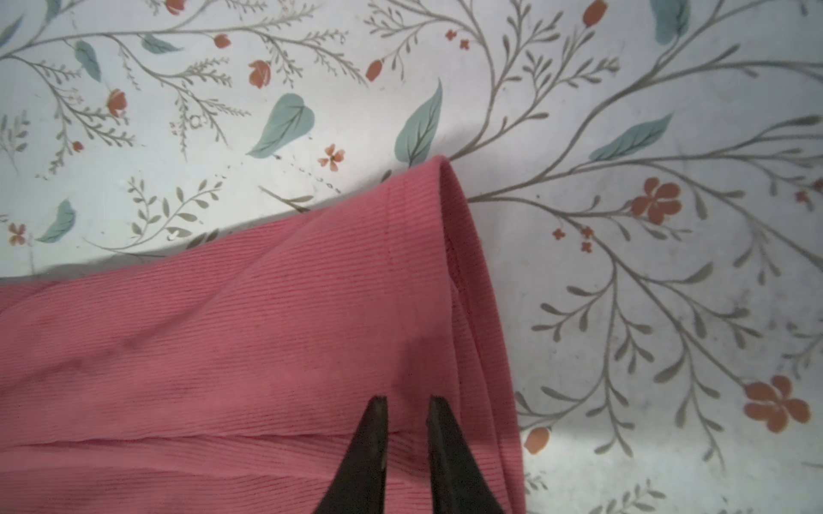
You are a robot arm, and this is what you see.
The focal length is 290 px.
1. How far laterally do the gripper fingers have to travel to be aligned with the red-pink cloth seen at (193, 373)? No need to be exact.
Should be 0.09 meters left.
